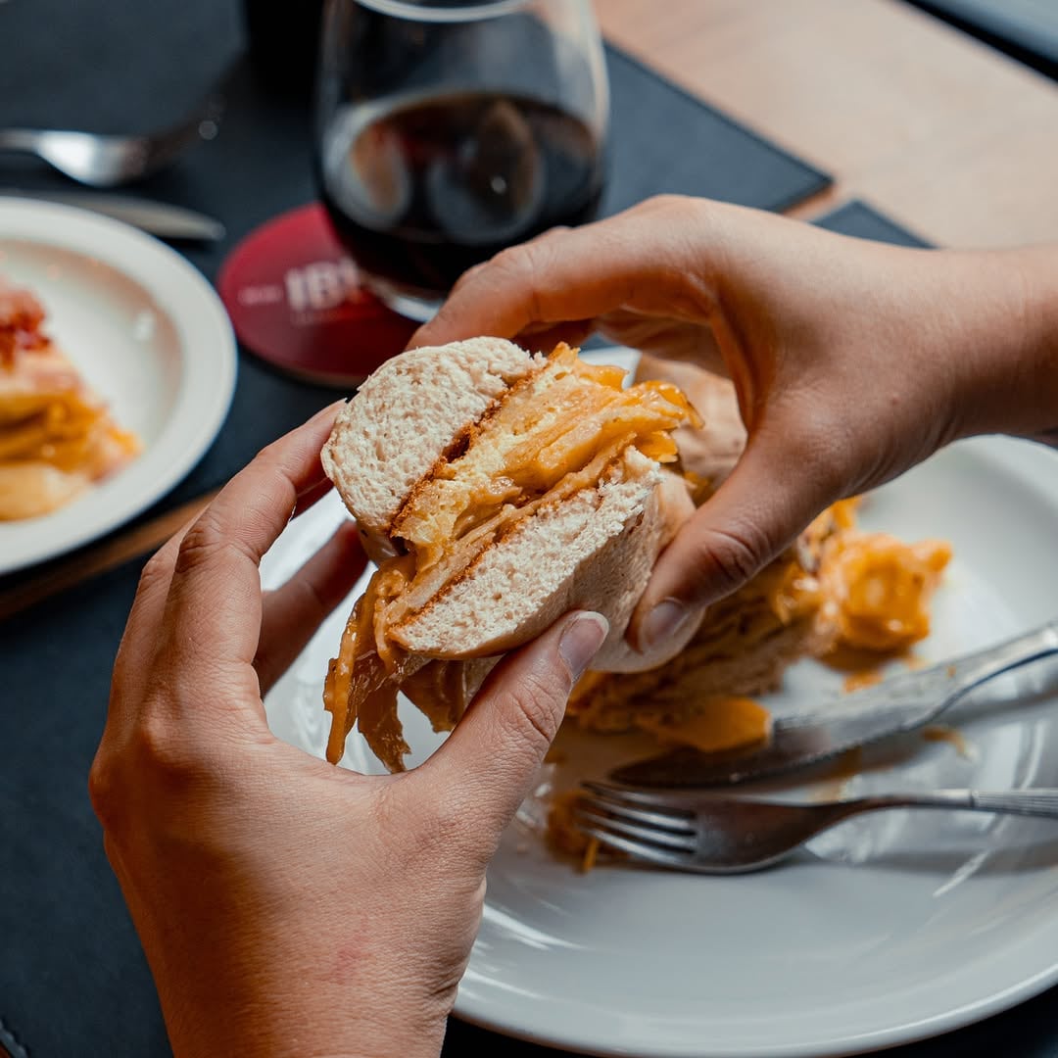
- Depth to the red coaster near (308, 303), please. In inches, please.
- Close to 24.7 inches.
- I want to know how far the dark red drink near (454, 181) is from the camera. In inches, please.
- Close to 22.2 inches.
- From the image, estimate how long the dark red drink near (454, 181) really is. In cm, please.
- That's around 8.7 centimetres.
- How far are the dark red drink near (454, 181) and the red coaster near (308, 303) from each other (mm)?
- approx 88 millimetres
